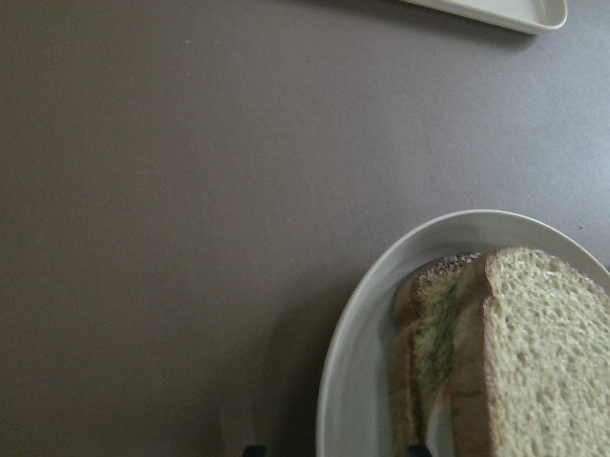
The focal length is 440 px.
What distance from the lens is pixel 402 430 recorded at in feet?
0.580

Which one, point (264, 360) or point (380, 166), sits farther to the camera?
point (380, 166)

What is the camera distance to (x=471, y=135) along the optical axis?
26.6 centimetres

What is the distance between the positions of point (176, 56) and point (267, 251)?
0.102 meters

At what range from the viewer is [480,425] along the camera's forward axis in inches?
6.02

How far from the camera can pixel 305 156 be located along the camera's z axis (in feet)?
0.719

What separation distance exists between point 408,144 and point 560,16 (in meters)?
0.183

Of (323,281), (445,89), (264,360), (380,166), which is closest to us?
(264,360)

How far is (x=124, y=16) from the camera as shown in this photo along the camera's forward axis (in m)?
0.205

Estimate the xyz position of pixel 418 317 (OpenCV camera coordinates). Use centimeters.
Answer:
(4.8, 3.7, 18.9)

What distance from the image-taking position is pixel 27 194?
0.169 meters

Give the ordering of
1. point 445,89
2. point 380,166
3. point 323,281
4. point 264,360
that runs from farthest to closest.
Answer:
point 445,89, point 380,166, point 323,281, point 264,360

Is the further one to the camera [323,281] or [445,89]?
[445,89]

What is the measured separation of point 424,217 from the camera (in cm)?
23.5

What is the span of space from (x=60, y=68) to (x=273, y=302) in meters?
0.135

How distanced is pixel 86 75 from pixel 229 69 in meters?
0.064

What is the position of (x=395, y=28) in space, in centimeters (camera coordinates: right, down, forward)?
(5.4, -12.4, 26.9)

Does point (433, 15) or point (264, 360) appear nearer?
point (264, 360)

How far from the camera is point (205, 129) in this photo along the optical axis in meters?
0.204

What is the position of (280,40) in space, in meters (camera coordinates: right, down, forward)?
(-0.013, -0.101, 0.235)

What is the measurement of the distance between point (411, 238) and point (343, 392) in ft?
0.237

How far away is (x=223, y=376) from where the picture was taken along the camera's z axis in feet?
0.574

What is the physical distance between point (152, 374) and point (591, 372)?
0.570 ft
